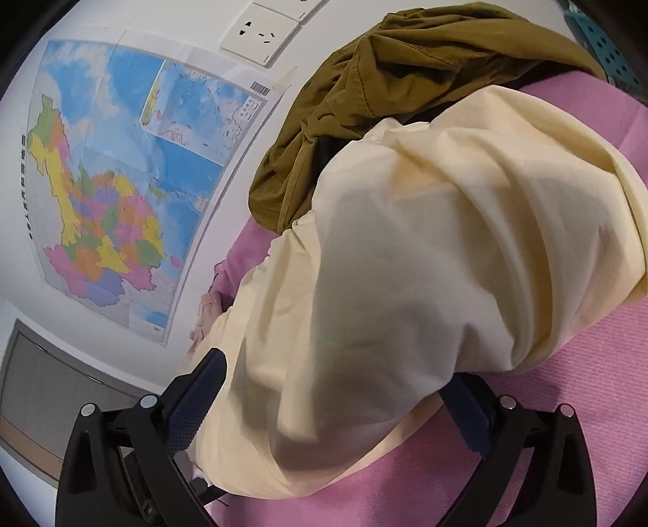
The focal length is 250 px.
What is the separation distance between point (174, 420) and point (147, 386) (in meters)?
1.65

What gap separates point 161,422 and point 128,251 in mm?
615

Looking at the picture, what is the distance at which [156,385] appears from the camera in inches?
47.41

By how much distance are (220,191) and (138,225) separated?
8.69 inches

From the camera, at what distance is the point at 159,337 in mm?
802

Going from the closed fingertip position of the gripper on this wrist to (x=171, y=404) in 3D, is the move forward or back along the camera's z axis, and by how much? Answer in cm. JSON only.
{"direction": "back", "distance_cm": 6.5}

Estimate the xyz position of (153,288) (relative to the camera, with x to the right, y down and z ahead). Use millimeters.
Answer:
(-493, 32, 590)

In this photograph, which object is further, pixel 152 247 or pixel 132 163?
pixel 152 247

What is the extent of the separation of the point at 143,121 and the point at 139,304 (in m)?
0.59

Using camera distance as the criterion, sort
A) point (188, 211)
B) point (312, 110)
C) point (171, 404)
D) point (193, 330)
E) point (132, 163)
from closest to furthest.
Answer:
point (171, 404) < point (312, 110) < point (132, 163) < point (188, 211) < point (193, 330)

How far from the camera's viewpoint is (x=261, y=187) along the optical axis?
35.2 centimetres

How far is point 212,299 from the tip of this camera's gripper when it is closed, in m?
0.47

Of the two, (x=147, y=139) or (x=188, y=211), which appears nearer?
(x=147, y=139)

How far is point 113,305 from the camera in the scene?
622mm

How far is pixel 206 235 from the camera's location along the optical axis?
493 millimetres

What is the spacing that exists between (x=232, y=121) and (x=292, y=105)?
0.10 m

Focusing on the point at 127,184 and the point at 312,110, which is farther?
the point at 127,184

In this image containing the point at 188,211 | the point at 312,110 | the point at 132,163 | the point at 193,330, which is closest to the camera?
the point at 312,110

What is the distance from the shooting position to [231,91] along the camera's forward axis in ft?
0.93

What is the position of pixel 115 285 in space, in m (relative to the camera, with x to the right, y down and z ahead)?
(-0.638, 0.028, 0.556)

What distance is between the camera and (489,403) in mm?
61

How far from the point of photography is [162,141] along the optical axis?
1.029 ft

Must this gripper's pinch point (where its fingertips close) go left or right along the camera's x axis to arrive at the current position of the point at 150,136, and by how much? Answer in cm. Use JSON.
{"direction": "left", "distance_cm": 30.3}

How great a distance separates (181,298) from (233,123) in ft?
1.72

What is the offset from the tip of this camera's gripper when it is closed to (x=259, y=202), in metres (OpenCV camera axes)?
(-0.099, -0.148, 0.226)

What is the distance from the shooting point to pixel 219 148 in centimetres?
35.5

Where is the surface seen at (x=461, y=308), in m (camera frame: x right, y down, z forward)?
(0.041, 0.009, 0.065)
